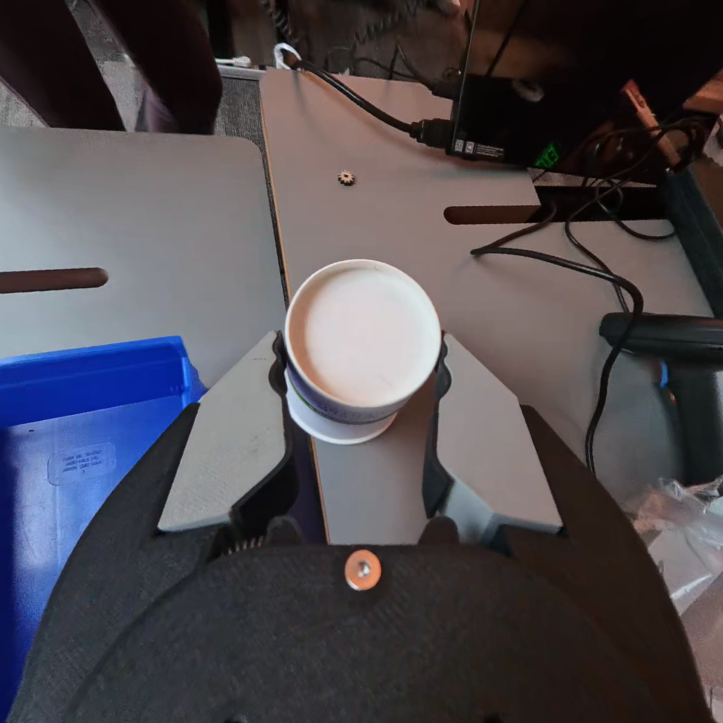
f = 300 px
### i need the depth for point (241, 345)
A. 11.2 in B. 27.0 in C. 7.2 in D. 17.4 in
A

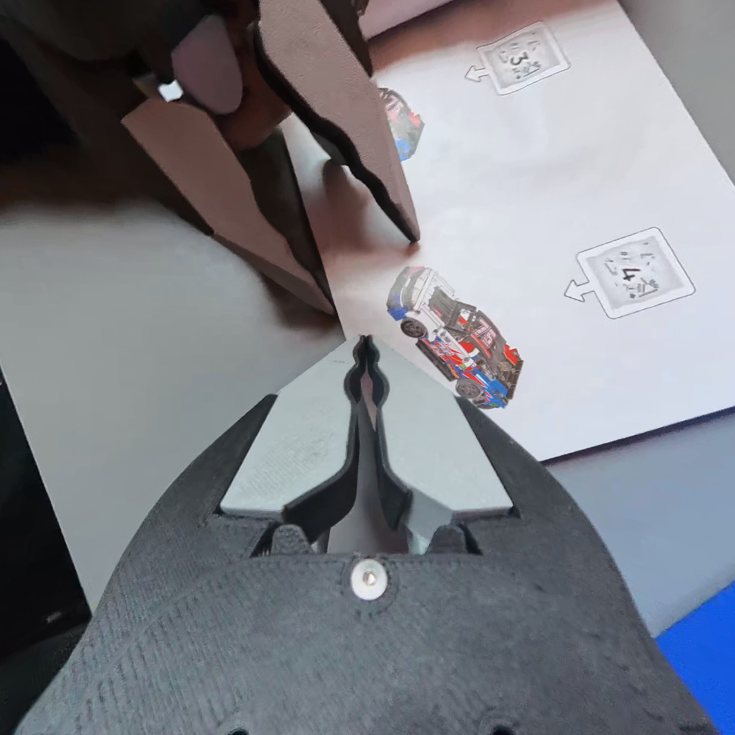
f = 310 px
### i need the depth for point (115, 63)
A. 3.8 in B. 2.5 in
A

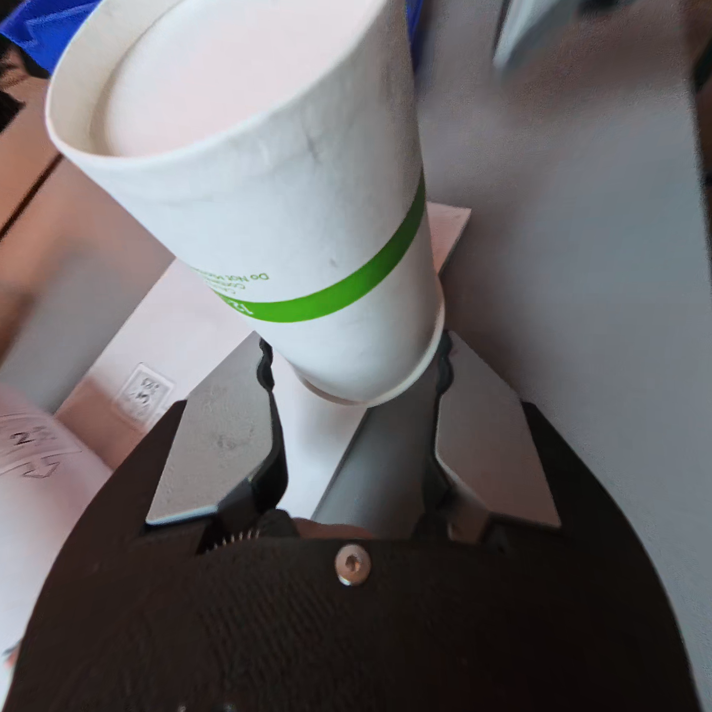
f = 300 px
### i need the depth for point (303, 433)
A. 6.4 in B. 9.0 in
A

